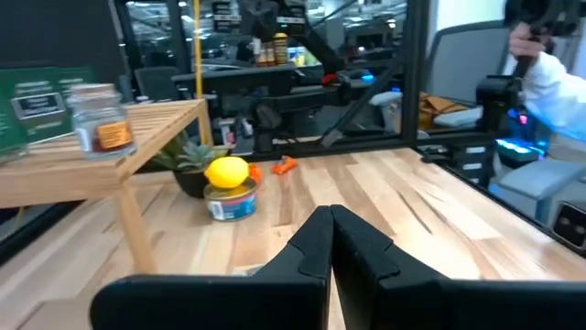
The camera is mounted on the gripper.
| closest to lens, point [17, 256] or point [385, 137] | point [17, 256] |
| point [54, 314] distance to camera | 247 mm |
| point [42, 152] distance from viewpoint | 291 mm |
